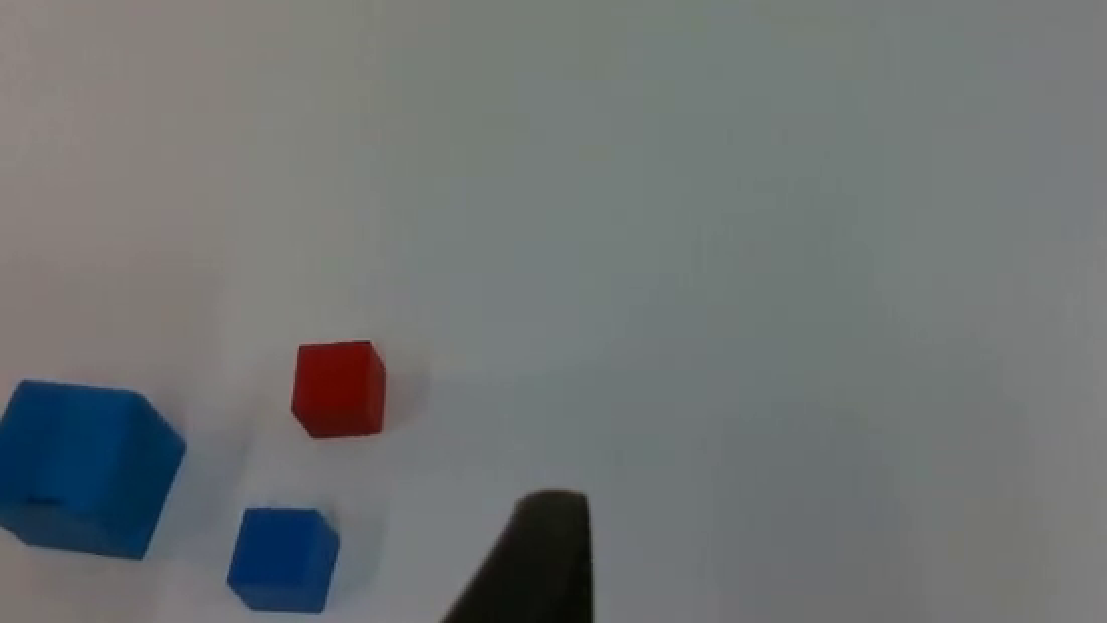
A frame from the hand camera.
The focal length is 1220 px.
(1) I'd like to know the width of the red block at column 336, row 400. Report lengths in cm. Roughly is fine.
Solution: 4
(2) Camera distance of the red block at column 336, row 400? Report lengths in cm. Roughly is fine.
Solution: 49
